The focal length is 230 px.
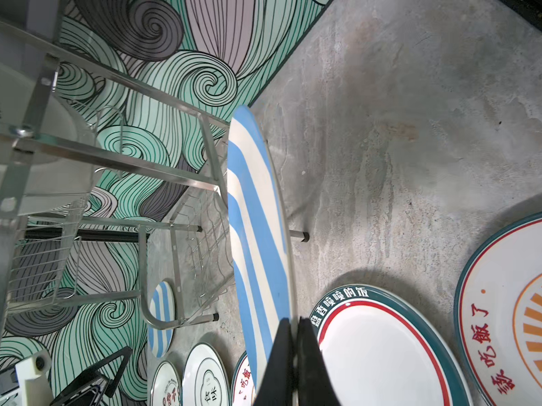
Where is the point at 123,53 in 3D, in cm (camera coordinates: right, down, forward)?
(-28.7, -27.7, 48.1)

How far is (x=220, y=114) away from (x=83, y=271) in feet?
2.340

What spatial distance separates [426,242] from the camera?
252 millimetres

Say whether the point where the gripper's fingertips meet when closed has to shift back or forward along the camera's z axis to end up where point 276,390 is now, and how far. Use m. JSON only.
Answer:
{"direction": "back", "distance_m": 0.035}

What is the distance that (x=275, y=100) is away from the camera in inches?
19.93

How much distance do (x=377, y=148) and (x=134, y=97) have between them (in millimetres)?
550

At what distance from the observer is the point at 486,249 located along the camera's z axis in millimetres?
195

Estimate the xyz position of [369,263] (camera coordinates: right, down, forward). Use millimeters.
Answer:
(135, 77, 299)

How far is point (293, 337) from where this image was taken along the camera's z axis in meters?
0.081

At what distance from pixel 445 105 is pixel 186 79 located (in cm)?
52.4

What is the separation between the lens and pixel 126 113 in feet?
1.932

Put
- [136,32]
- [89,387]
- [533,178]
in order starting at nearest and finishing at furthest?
[533,178] < [89,387] < [136,32]

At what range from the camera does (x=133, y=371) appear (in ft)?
2.677

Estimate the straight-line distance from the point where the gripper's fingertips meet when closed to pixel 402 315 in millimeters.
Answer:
218

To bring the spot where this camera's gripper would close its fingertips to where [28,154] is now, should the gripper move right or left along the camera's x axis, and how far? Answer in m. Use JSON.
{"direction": "left", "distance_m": 0.215}

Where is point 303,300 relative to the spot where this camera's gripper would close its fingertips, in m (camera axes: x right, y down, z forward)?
(0.046, 0.100, 0.276)

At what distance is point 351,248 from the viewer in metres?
0.322

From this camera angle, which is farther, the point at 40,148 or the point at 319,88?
the point at 319,88

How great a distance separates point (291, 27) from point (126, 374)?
1062 mm

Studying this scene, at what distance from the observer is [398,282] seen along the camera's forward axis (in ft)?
0.879

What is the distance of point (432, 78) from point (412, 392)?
1.161 feet

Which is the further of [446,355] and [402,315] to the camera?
[402,315]

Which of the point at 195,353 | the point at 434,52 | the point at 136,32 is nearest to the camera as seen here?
the point at 434,52

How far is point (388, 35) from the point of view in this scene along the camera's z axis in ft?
1.070

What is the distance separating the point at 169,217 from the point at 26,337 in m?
0.464

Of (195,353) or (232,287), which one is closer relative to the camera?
(232,287)

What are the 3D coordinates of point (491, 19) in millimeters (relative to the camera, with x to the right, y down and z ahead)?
(252, -198, 233)
